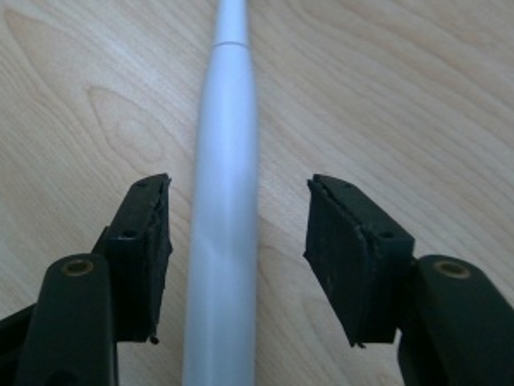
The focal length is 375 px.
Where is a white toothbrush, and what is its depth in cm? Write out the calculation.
Location: (222, 231)
Endpoints: (197, 178), (257, 181)
Apparent size = √((257 - 197)² + (181 - 178)²) = 60 px
Physical size ≈ 2.3 cm
Depth = focal length × physical size / apparent size = 375 × 2.3 / 60 = 14.4 cm
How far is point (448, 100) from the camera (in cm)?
16.0
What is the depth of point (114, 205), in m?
0.155
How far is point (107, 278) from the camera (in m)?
0.066
